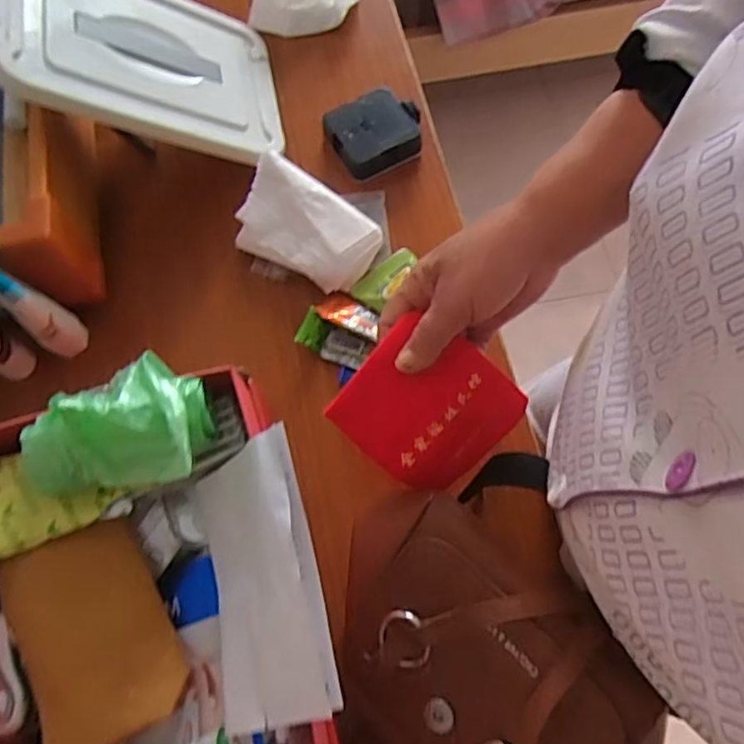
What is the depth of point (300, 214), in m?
0.54
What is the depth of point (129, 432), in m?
0.36
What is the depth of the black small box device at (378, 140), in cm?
59.8
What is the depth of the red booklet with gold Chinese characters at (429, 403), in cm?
42.6
